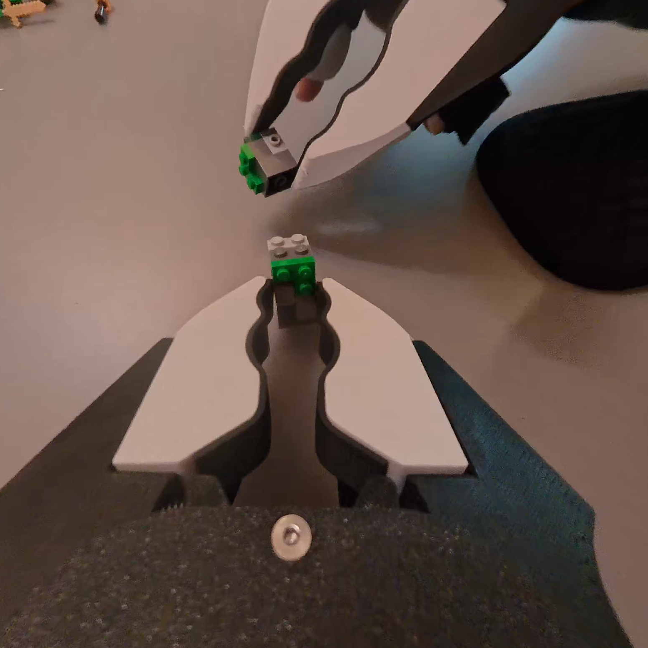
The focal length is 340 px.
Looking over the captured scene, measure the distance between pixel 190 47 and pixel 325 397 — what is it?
27.8 cm

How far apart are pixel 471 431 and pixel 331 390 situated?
3.0 centimetres

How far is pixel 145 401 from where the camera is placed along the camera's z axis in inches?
2.84

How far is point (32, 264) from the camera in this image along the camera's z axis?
156 millimetres

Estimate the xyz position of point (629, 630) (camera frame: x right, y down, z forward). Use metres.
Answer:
(0.115, 0.117, 0.145)

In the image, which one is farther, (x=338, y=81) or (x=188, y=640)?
(x=338, y=81)

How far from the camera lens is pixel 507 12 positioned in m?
0.105

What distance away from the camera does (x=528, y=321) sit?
0.613 feet

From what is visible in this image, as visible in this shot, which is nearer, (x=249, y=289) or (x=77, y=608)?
(x=77, y=608)

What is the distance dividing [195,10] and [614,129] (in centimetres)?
30.5

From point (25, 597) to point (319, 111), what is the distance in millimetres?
254

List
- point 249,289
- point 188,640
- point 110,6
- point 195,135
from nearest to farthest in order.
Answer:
point 188,640 → point 249,289 → point 195,135 → point 110,6

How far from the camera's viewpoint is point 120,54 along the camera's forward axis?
0.212 metres

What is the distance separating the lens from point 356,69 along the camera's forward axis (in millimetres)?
239

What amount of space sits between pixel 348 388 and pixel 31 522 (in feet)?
0.203

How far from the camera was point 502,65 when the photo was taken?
110mm

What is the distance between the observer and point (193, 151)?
0.194 meters

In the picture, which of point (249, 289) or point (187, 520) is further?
point (249, 289)

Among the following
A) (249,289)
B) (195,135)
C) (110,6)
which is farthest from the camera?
(110,6)

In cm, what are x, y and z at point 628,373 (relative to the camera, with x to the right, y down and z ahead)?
(15.1, 2.5, 18.4)

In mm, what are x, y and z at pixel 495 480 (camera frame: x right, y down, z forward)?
(31, 28, 66)

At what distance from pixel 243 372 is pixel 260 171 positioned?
103 millimetres

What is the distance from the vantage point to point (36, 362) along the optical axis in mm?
142
